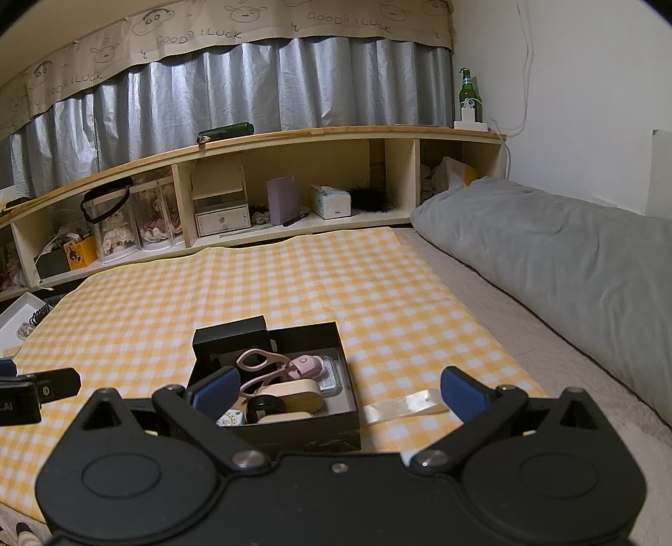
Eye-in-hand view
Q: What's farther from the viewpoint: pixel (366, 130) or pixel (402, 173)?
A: Pixel (402, 173).
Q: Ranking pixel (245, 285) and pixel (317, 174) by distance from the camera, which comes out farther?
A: Pixel (317, 174).
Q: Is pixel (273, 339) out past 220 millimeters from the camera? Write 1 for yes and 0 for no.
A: 1
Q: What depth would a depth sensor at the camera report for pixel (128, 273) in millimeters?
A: 780 millimeters.
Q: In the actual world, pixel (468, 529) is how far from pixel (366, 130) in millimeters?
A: 949 millimeters.
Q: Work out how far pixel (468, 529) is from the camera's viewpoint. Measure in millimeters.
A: 39 millimeters.
